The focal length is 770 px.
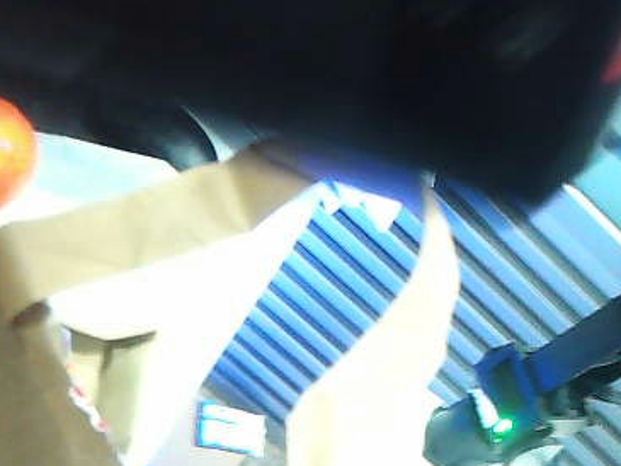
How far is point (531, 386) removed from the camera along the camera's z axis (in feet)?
1.74

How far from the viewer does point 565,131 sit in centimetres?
8.7

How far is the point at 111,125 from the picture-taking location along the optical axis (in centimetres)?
62.9

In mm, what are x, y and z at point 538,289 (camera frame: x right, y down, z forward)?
(332, 83, 1102)

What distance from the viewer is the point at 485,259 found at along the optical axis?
111.4 centimetres

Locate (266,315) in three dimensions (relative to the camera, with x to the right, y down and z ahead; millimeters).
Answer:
(-76, 143, 1350)

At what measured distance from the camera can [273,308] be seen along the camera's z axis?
4.375 ft

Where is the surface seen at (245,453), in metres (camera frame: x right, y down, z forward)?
(-0.121, 0.416, 1.479)

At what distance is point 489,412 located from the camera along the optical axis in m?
0.55

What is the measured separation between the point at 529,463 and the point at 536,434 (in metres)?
0.04

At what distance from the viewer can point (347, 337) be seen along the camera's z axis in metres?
1.29

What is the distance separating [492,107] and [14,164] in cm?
46.3

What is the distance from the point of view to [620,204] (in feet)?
3.28

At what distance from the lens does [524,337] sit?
115.6 cm
